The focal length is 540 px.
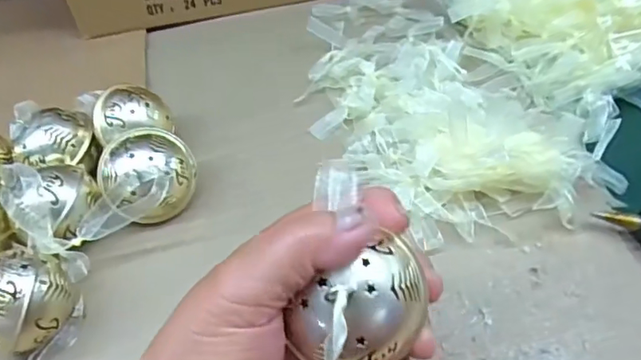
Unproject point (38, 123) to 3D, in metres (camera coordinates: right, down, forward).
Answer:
(-0.194, -0.039, 0.373)

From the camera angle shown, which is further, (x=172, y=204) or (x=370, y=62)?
(x=370, y=62)

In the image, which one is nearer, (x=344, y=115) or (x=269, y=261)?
(x=269, y=261)

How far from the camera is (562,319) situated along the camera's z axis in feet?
0.983

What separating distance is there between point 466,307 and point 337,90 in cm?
19.9

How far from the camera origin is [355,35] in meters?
0.477

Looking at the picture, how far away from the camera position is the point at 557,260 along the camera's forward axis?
32.2 cm

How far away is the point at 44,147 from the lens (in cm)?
36.7

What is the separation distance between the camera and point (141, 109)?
0.380 m

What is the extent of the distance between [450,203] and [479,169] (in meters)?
0.028

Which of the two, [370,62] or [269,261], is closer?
[269,261]

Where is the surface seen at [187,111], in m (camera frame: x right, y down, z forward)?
(-0.103, -0.054, 0.421)

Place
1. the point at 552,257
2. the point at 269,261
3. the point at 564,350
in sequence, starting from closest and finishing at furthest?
the point at 269,261
the point at 564,350
the point at 552,257

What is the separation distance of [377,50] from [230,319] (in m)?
0.305

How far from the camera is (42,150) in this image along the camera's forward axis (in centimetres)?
36.8

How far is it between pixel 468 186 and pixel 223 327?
0.207 m

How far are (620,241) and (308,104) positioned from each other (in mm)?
235

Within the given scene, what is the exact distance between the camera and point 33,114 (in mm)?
372

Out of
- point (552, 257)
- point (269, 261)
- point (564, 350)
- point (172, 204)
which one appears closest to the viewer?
point (269, 261)

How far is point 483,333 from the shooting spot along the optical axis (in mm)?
297

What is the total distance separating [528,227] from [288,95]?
20.7 centimetres

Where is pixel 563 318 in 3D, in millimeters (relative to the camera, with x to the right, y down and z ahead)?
(134, 77, 300)

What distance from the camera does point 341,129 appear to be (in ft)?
1.336
